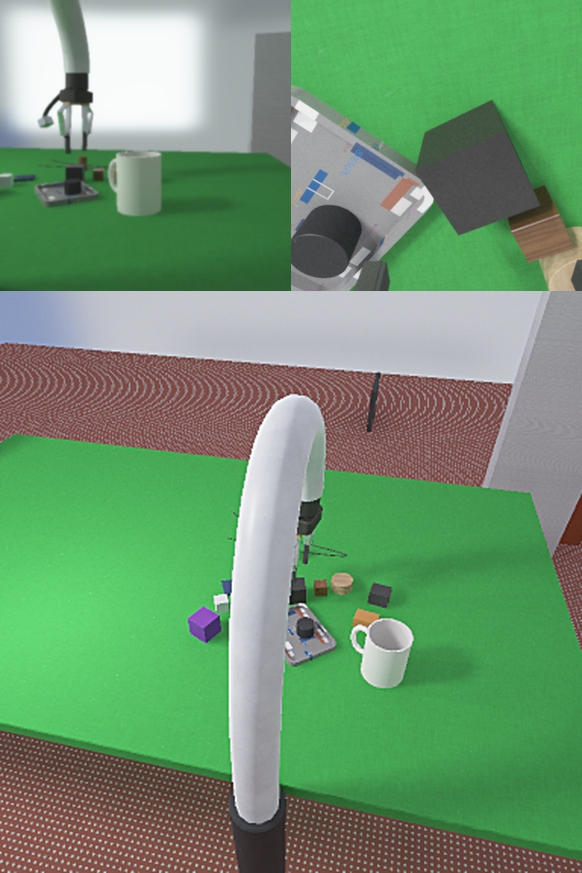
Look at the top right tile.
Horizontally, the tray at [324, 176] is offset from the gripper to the left.
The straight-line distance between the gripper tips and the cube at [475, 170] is 4 cm.
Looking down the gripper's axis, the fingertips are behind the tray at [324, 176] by 8 cm.
